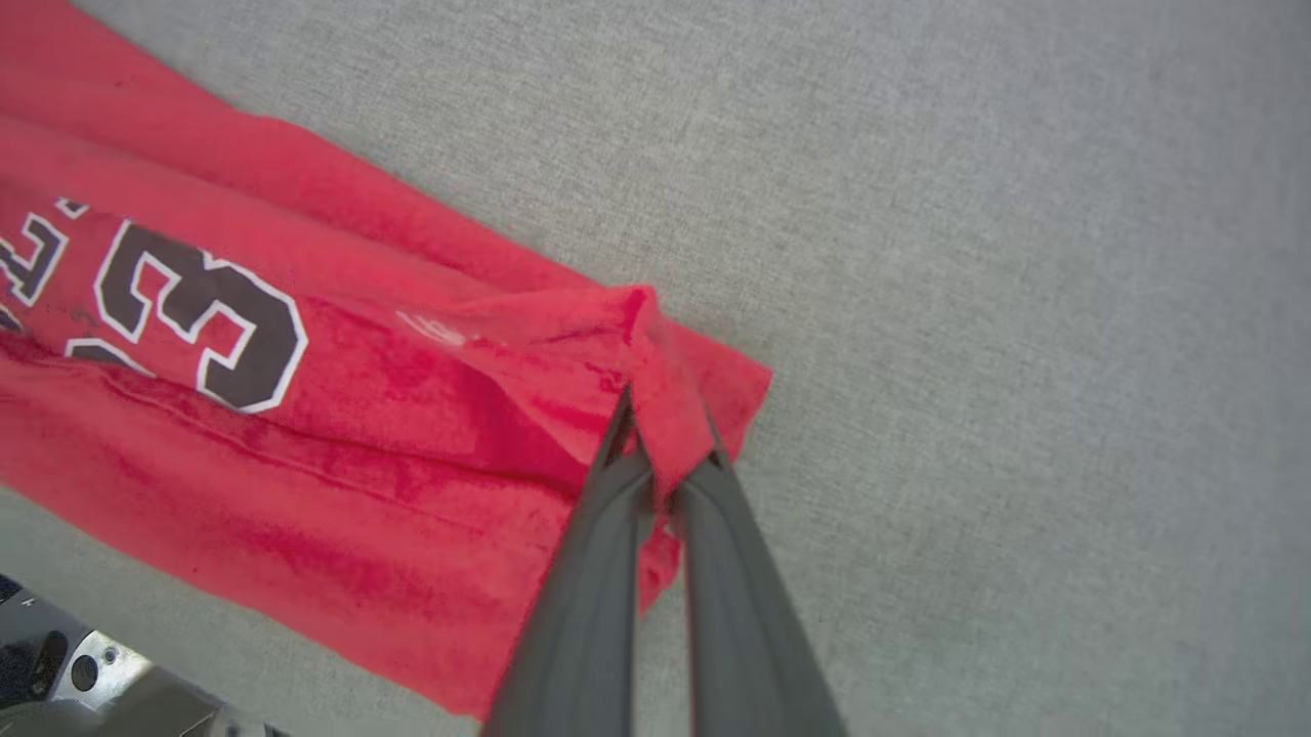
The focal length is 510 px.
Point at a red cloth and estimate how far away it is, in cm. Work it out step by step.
Pixel: (239, 267)
Endpoints: (194, 584), (391, 179)
Apparent span = sqrt((391 - 194)^2 + (584 - 179)^2) = 450 px
Physical span: about 14.9 cm
Distance from the camera = focal length * physical span / apparent span = 510 * 14.9 / 450 = 16.9 cm
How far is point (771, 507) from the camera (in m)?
0.166
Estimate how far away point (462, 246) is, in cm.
16.4
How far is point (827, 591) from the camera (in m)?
0.165
